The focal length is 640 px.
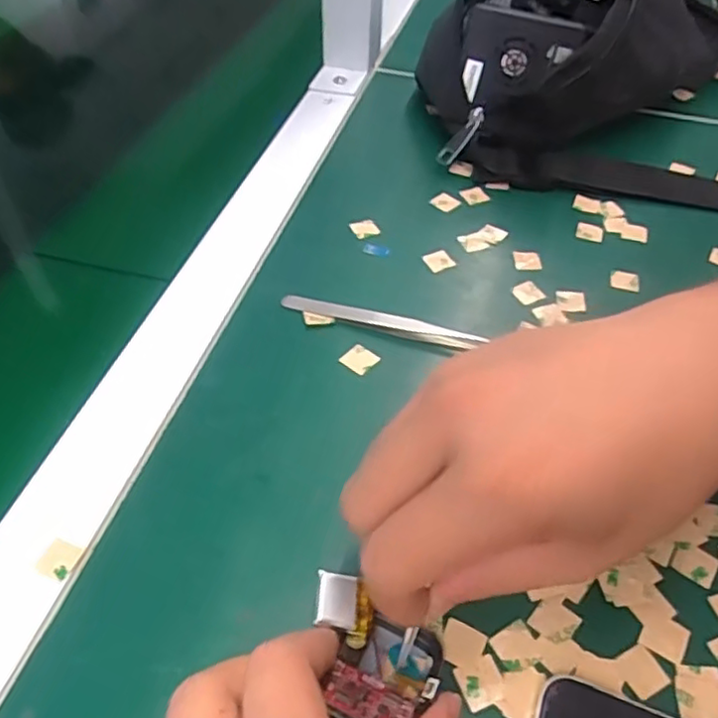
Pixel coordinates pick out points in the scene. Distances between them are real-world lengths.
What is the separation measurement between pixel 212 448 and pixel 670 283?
0.279m

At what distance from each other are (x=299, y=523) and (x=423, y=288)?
6.16 inches

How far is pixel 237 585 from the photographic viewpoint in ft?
0.811

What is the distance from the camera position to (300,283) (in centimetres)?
35.9

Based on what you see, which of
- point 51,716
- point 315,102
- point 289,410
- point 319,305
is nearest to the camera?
point 51,716

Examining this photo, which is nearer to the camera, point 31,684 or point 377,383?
point 31,684

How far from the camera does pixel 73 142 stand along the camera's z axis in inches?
54.81

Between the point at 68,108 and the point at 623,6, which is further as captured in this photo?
the point at 68,108

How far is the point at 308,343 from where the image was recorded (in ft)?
1.086

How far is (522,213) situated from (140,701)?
0.340 m

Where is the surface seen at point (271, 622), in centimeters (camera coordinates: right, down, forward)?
(-3.3, 9.8, 23.8)

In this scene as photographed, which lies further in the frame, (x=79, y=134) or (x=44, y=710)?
(x=79, y=134)

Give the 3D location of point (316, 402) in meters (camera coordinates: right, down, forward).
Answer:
(-0.020, 0.021, 0.309)

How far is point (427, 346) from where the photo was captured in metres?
0.331

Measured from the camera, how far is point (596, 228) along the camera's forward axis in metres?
0.403

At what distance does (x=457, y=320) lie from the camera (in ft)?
1.112

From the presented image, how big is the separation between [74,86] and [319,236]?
122.5 centimetres

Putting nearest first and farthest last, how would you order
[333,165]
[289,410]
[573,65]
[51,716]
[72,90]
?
[51,716] < [289,410] < [573,65] < [333,165] < [72,90]

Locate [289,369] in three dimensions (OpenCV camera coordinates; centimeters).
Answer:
(-3.5, 0.5, 32.1)

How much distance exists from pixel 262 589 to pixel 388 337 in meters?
0.142

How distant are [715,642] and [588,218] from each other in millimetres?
261

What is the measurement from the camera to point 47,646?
0.227 metres

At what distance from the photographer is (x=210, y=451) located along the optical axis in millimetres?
286
